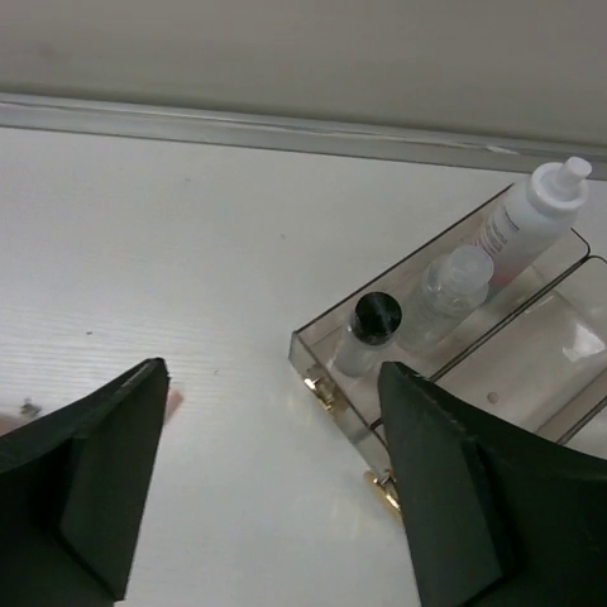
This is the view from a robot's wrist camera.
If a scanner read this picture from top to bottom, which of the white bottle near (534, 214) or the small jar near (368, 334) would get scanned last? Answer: the small jar
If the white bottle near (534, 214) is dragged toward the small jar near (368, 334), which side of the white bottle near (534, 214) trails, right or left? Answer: right
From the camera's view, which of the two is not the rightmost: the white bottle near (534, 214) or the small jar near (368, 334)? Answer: the small jar
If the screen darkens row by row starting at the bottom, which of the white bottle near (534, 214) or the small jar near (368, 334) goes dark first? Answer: the small jar
